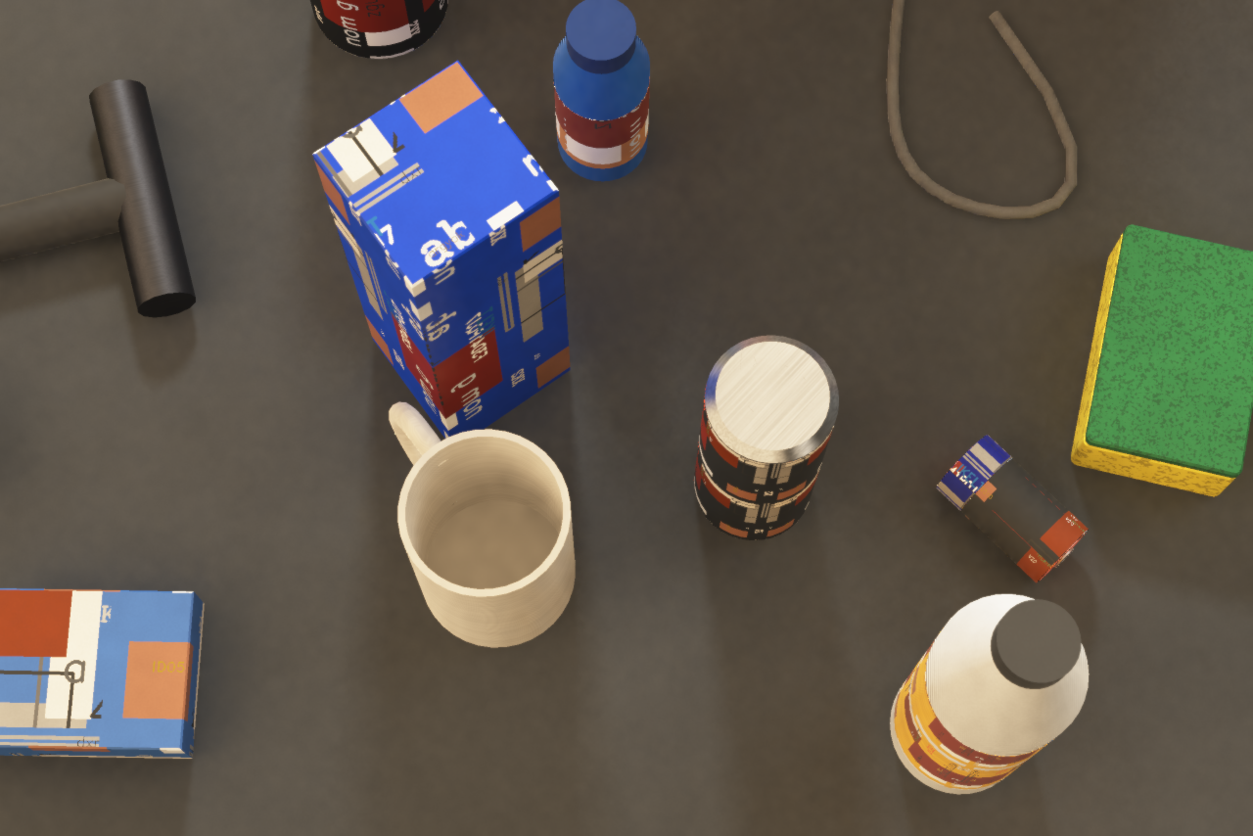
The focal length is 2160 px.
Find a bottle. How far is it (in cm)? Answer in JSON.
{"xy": [601, 91], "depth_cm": 93.6}
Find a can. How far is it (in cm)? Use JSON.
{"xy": [764, 436], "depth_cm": 84.3}
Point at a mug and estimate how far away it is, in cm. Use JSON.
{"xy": [485, 531], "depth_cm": 96.5}
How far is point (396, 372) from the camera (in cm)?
99.1
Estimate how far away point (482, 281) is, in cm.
82.0
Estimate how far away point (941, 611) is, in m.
0.959
